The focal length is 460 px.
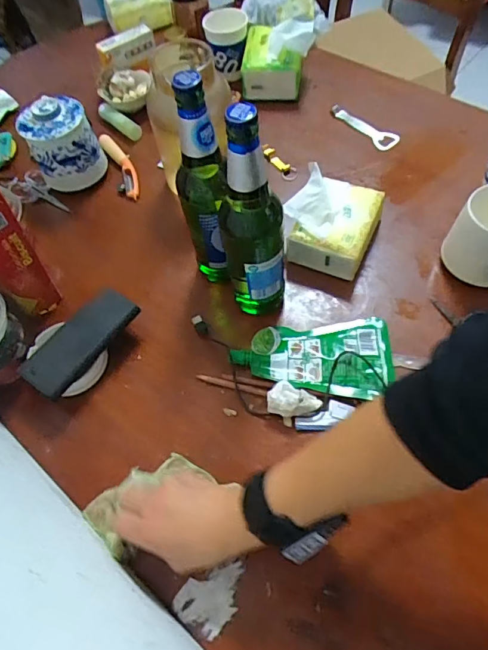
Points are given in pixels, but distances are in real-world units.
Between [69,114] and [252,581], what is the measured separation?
0.635 metres

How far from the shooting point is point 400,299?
1.929ft

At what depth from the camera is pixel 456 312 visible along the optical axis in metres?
0.567

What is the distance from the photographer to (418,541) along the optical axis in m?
0.441

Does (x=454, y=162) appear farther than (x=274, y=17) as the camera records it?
No

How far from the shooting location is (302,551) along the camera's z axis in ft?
1.358

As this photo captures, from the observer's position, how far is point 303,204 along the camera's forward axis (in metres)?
0.599

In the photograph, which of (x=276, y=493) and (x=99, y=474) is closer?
(x=276, y=493)

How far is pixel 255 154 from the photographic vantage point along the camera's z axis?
40.0 centimetres

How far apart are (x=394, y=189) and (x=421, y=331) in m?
0.244

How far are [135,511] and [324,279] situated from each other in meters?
0.375

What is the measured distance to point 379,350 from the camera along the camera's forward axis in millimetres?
543

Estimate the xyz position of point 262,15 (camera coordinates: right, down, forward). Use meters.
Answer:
(0.047, -0.781, 1.148)

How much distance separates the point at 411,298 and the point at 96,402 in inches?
16.32

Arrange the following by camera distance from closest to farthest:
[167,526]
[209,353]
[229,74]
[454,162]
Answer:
[167,526] < [209,353] < [454,162] < [229,74]

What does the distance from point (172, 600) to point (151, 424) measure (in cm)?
18.0

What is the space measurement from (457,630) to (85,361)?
0.459 m

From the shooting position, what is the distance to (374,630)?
41.7 cm

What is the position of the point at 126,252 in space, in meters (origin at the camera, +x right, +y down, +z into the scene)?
(-0.171, -0.106, 0.664)

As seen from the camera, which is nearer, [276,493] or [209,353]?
[276,493]

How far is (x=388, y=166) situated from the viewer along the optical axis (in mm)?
711

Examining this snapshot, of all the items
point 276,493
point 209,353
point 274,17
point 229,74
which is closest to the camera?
point 276,493

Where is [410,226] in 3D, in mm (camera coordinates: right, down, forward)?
(238, -141, 650)
